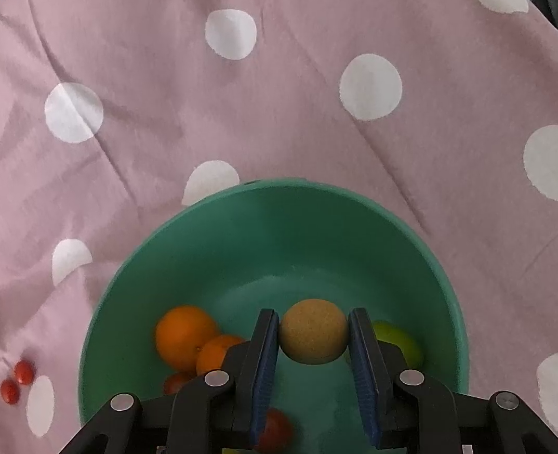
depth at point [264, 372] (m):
0.09
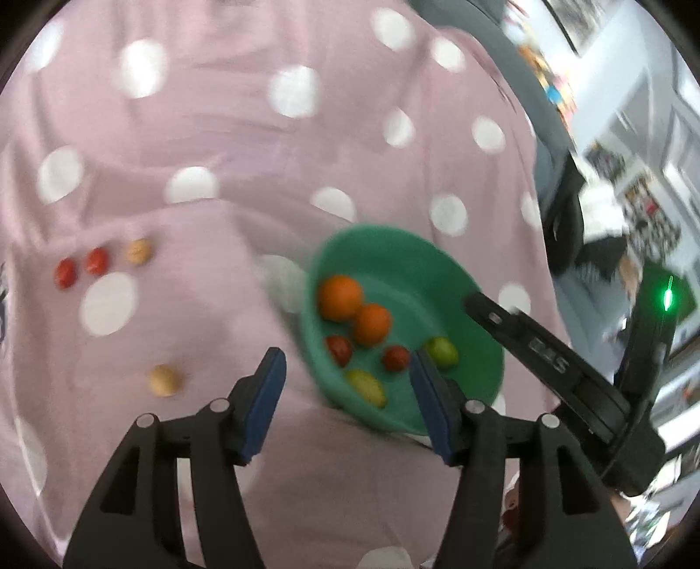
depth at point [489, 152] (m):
0.41
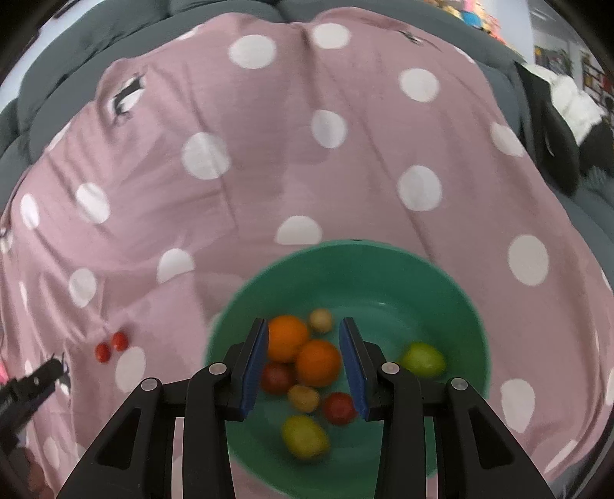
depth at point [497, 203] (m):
0.24
